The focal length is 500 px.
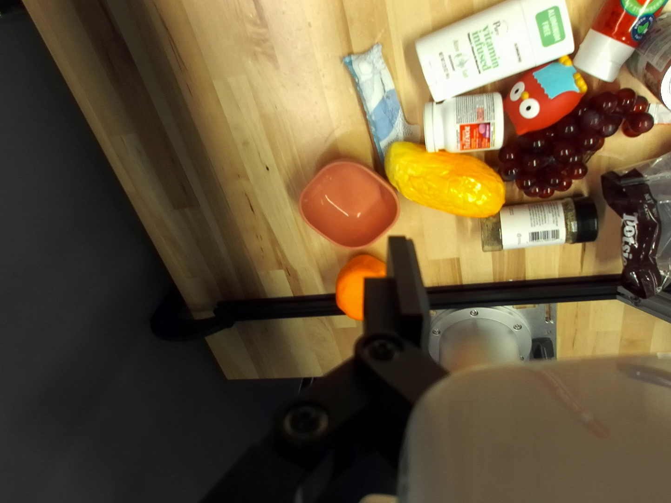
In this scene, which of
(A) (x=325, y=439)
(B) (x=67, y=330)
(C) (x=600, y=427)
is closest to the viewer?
(C) (x=600, y=427)

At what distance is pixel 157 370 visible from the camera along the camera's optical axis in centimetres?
65.4

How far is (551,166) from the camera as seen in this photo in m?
0.445

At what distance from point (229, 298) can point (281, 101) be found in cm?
28.6

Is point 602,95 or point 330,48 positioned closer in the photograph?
point 602,95

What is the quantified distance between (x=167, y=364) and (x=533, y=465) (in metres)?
0.672

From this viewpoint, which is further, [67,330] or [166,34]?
[67,330]

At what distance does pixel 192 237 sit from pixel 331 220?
184 mm

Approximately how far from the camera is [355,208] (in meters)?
0.529

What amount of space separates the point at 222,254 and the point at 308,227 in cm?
12.3

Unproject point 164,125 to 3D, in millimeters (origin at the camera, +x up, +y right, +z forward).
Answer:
(131, -177, 522)

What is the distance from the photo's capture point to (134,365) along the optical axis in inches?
24.30

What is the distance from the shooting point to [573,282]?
54.1 cm

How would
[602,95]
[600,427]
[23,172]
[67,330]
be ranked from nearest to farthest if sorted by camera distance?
[600,427] → [602,95] → [23,172] → [67,330]

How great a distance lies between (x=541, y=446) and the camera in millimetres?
64

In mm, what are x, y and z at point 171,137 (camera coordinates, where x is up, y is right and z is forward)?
(120, -173, 530)

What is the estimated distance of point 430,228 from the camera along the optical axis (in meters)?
0.539

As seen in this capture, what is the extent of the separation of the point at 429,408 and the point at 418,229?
1.566 ft

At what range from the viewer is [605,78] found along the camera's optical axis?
383mm

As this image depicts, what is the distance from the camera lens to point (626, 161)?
1.492 feet

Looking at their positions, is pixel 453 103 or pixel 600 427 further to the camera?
pixel 453 103

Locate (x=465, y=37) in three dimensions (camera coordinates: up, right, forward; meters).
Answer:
(0.171, 0.104, 0.395)

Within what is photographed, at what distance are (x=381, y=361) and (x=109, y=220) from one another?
575 millimetres
